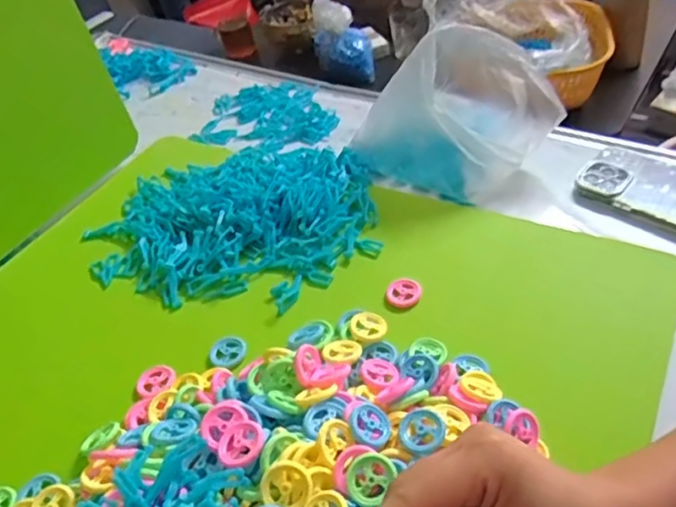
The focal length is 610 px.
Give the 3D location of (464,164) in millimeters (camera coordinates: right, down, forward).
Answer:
(120, -84, 562)

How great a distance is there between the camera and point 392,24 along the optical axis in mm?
947

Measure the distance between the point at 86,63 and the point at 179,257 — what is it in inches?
9.85

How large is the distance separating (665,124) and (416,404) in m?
1.162

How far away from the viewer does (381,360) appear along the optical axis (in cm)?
45.8

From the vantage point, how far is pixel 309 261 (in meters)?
0.553

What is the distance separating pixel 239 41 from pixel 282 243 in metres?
0.686

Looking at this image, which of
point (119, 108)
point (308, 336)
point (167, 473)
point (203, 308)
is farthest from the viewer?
point (119, 108)

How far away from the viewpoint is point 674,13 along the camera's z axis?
91.6 cm

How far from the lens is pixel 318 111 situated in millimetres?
735

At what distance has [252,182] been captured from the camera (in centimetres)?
61.6

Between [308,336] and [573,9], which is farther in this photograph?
[573,9]

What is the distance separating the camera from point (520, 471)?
27.4 cm

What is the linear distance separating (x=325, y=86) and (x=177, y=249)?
31.7 cm

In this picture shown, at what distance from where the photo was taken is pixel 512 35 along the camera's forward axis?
2.853ft

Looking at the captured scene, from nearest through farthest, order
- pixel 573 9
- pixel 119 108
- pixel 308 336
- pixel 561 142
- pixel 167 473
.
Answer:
1. pixel 167 473
2. pixel 308 336
3. pixel 561 142
4. pixel 119 108
5. pixel 573 9

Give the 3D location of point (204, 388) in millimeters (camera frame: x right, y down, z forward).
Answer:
(-100, 102, 474)

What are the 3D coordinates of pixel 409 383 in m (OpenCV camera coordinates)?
(0.051, 0.090, 0.420)

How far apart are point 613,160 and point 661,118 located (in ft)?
2.801

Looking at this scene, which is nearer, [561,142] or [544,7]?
[561,142]

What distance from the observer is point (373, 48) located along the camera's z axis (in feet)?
3.285

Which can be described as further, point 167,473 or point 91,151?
point 91,151

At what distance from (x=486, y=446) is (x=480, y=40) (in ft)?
1.317
